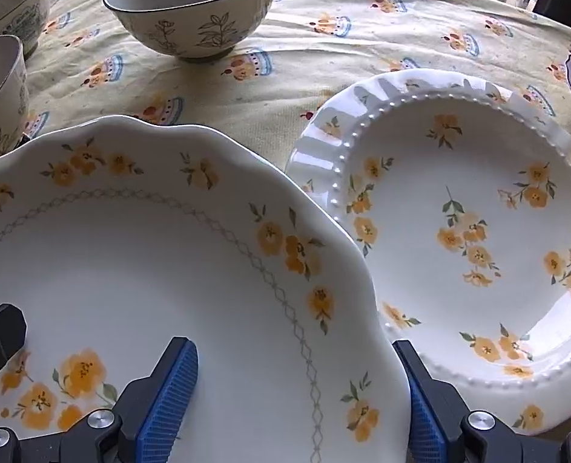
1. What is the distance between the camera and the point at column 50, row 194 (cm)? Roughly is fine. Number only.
13
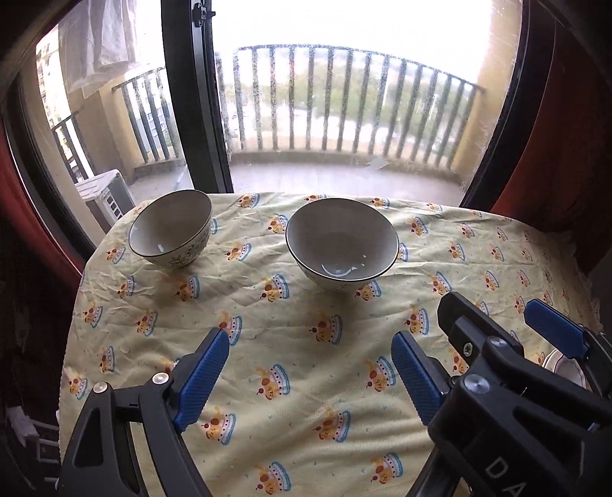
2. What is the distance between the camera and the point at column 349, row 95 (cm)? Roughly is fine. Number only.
43
